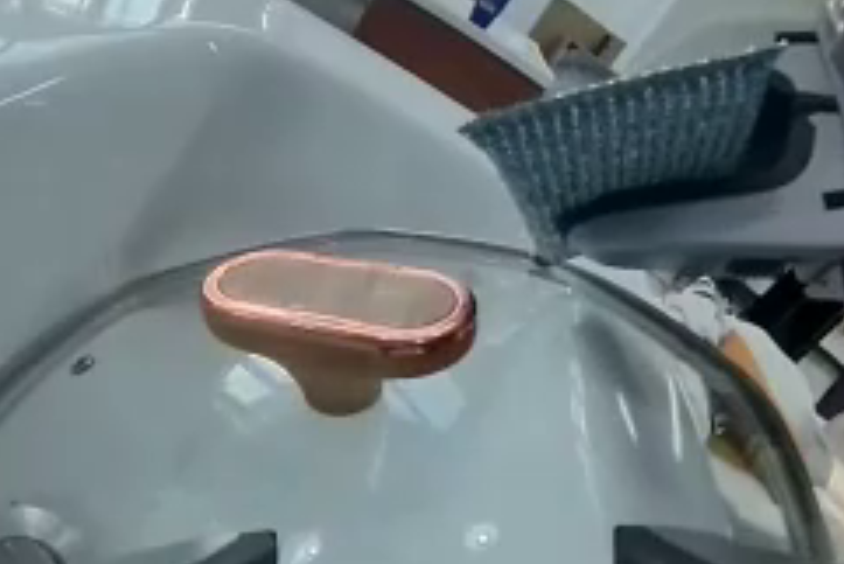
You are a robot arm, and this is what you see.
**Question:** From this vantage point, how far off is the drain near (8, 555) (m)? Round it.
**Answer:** 0.14 meters.

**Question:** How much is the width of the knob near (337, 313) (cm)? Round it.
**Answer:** 4 centimeters.

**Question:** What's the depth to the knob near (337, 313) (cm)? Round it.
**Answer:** 12 centimeters.

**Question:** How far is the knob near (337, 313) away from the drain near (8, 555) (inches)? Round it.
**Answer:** 6 inches.

